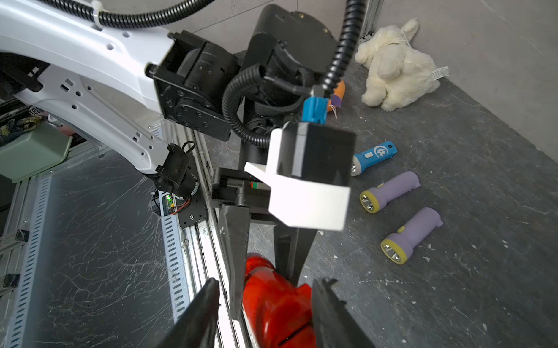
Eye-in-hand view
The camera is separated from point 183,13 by 146 mm.
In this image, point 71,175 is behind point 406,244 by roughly 213 mm.
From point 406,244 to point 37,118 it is 1020 mm.
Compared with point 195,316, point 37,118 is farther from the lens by 494 mm.
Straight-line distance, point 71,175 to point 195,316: 815 mm.
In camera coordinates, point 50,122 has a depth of 598 mm.
